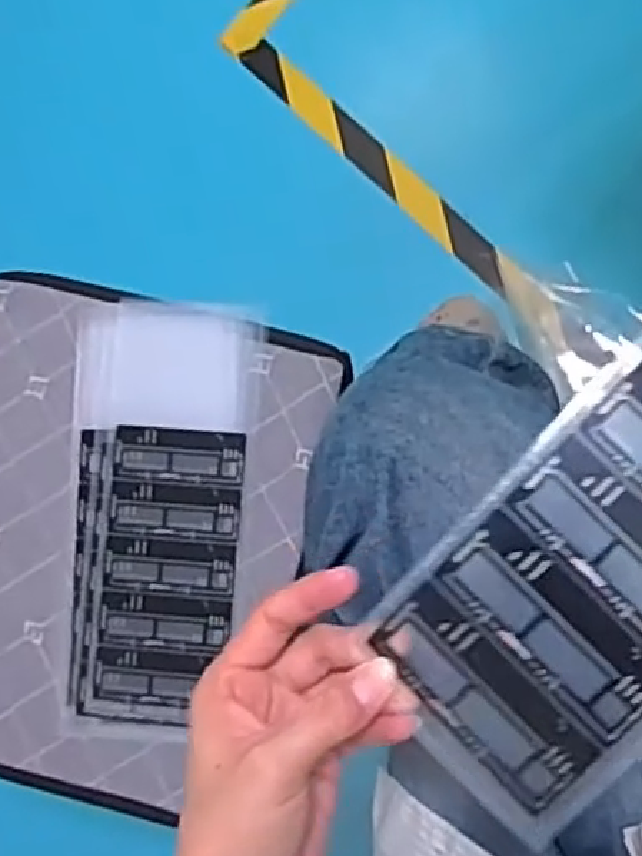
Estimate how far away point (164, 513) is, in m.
0.631
